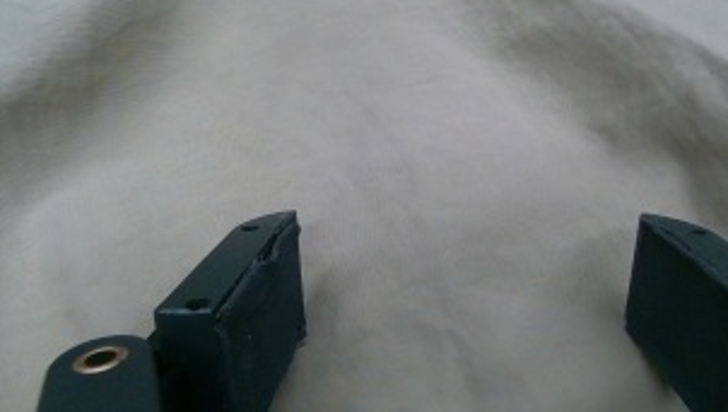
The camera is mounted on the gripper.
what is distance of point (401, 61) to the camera 169mm
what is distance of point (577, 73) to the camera 160mm
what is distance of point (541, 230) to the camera 126mm
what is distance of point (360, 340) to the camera 114mm
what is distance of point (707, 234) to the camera 85mm
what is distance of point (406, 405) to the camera 104mm
